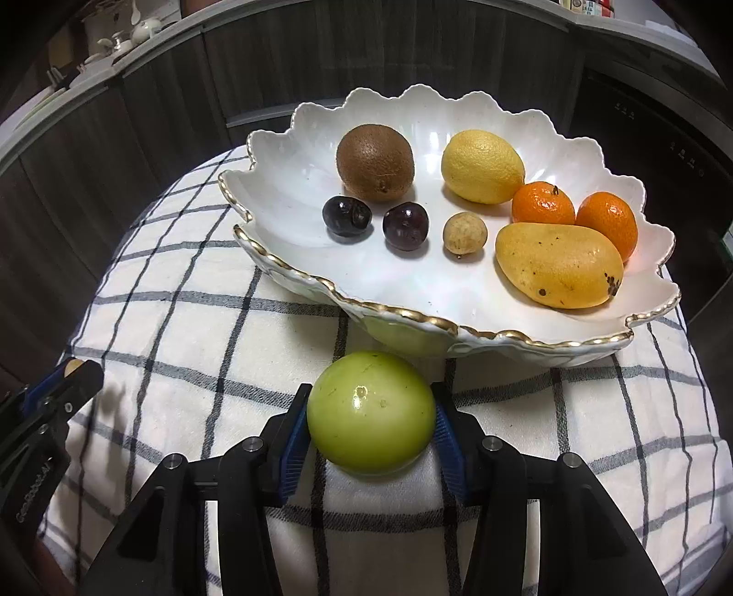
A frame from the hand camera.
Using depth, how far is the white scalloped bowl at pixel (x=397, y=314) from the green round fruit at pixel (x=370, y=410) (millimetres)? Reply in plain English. The white scalloped bowl at pixel (x=397, y=314) and the green round fruit at pixel (x=370, y=410) sit about 34 mm from each other.
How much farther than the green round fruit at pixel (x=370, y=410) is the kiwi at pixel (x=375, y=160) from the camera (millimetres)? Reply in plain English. The front-to-back separation from the green round fruit at pixel (x=370, y=410) back to the kiwi at pixel (x=375, y=160) is 75 mm.
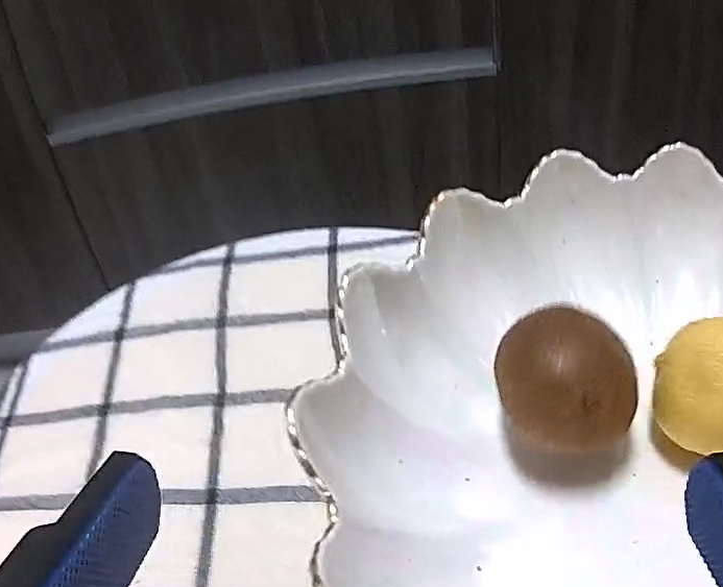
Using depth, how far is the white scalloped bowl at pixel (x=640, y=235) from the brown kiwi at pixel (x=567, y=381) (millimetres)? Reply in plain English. The white scalloped bowl at pixel (x=640, y=235) and the brown kiwi at pixel (x=567, y=381) sit about 122 mm from each other.
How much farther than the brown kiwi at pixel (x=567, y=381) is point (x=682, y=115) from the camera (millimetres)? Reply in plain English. The front-to-back separation from the brown kiwi at pixel (x=567, y=381) back to point (x=682, y=115) is 567 mm.
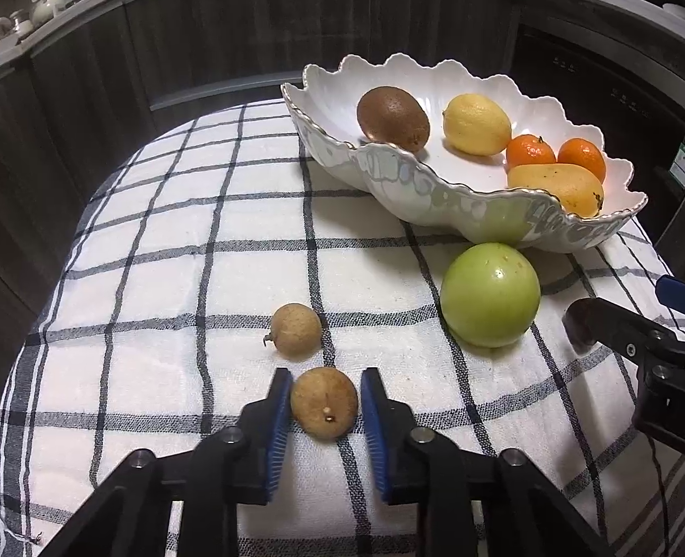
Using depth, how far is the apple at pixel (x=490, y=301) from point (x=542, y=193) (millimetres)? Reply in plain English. The apple at pixel (x=490, y=301) and point (x=542, y=193) sit about 49 mm from each other.
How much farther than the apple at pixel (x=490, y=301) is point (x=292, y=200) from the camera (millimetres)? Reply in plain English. The front-to-back separation from the apple at pixel (x=490, y=301) back to point (x=292, y=200) is 92 mm.
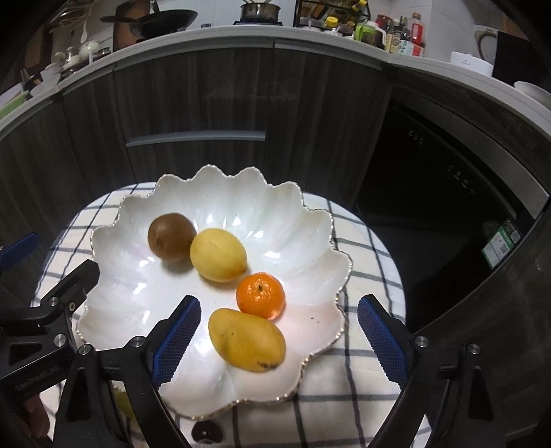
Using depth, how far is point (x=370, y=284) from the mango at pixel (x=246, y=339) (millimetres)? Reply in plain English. Point (x=370, y=284) and the mango at pixel (x=246, y=339) sit about 177 mm from each other.
